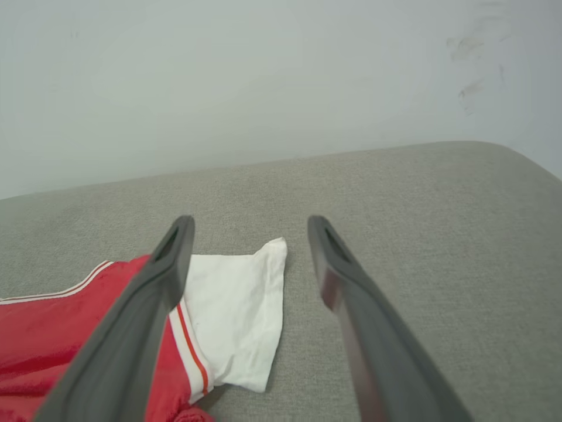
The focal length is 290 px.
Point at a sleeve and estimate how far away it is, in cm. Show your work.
Position in the image: (234, 310)
Edge pixels: (186, 310), (283, 317)
Apparent span = sqrt((283 - 186)**2 + (317 - 310)**2) = 97 px
Physical span ~ 8.9 cm
Depth = focal length * physical span / apparent span = 290 * 8.9 / 97 = 26.6 cm
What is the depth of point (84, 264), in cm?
34.9
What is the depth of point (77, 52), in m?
0.573
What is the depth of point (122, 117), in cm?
64.9
